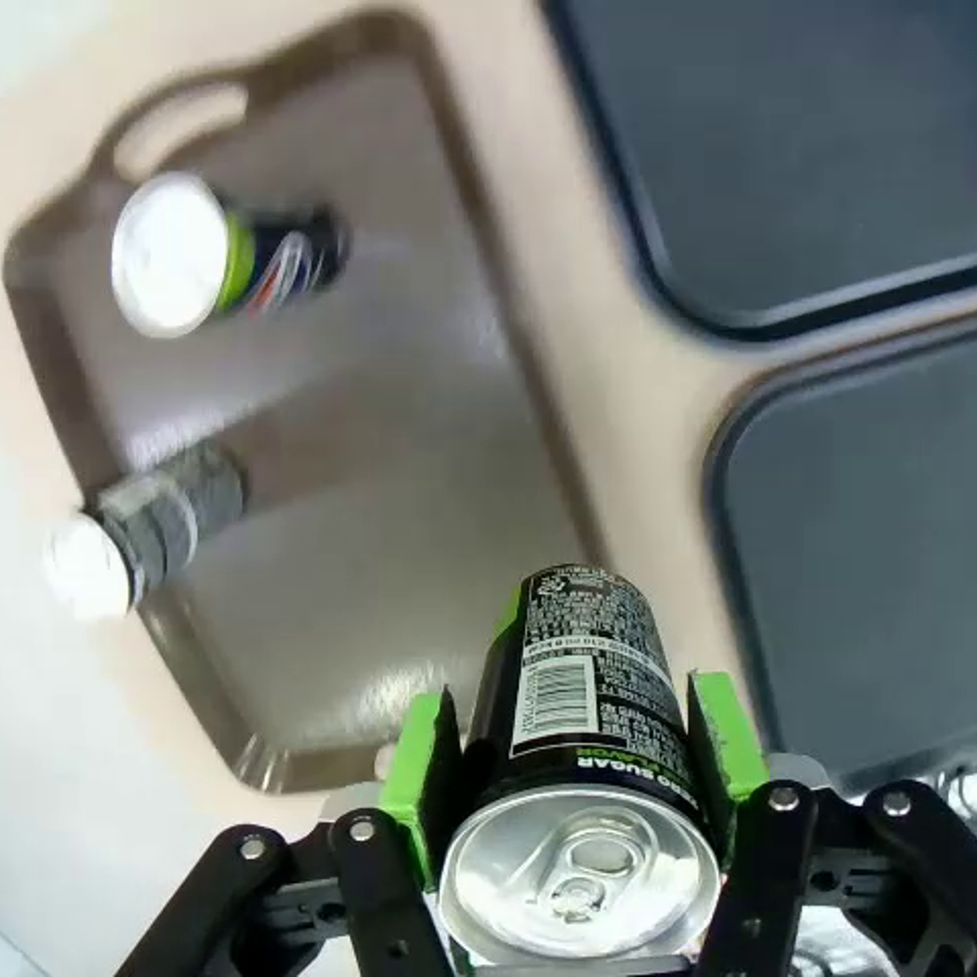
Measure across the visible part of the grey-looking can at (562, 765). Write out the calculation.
Physical span ≈ 3.8 cm
Edges: (467, 765), (691, 765)
Apparent span = 691 - 467 = 224 px
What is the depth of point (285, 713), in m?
0.444
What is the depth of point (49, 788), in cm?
53.3
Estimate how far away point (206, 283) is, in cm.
22.4
